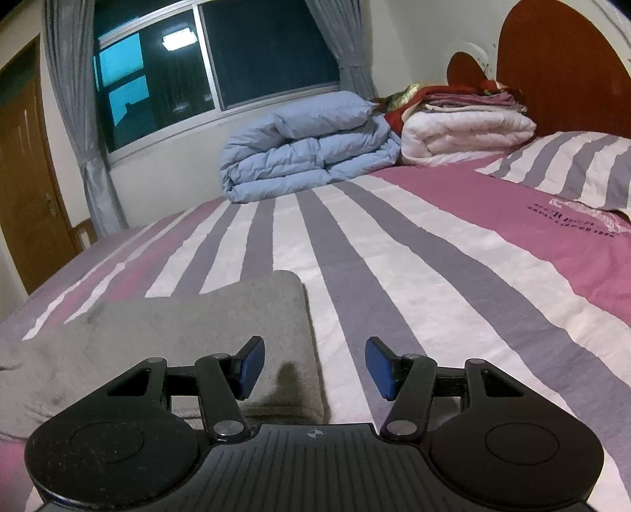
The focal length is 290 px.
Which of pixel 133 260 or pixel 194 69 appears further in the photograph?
pixel 194 69

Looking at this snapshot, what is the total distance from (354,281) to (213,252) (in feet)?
0.919

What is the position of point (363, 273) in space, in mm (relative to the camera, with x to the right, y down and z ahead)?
(47, 1, 283)

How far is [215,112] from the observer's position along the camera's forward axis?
144.8cm

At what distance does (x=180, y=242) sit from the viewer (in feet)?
1.915

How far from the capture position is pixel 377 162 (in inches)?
30.89

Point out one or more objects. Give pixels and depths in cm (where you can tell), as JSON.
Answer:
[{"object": "wooden door", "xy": [24, 177]}, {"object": "folded light blue duvet", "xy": [308, 146], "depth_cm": 76.6}, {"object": "striped pillow", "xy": [572, 169]}, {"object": "window", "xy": [237, 51]}, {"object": "white quilt", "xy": [465, 134], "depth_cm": 71.5}, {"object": "grey pants", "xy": [189, 323]}]

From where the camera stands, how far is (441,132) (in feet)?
2.324

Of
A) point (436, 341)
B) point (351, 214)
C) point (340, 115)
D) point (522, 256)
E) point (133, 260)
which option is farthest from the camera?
point (340, 115)

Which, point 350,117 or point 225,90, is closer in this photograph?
point 350,117

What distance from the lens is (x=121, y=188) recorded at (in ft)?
4.809

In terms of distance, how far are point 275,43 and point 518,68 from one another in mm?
1351

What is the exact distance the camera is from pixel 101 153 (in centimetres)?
133.0

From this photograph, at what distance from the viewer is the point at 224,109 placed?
57.52 inches

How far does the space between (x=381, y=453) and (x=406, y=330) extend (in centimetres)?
15.7

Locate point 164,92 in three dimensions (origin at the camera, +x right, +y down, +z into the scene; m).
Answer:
(-0.909, -1.085, 1.350)

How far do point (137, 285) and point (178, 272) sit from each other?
8.3cm

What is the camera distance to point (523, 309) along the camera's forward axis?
17.7 centimetres
